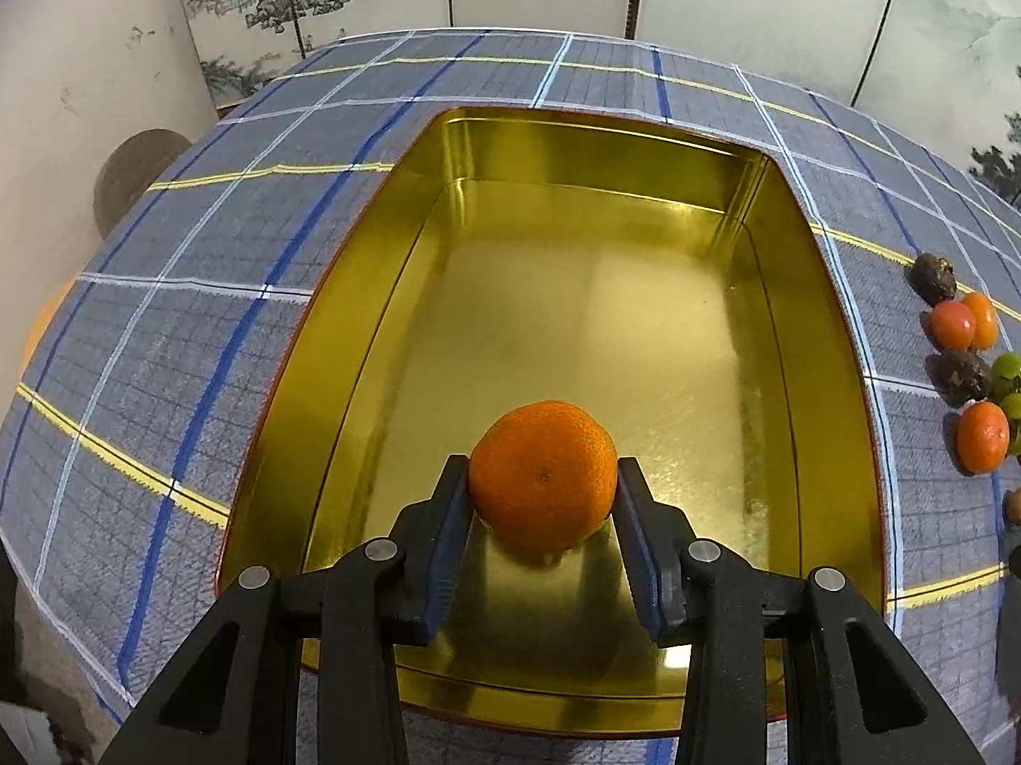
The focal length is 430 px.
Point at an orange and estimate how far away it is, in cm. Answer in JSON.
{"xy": [544, 467], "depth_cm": 10.1}
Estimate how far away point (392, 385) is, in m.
0.162
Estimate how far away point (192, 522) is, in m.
0.124
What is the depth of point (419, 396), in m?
0.160
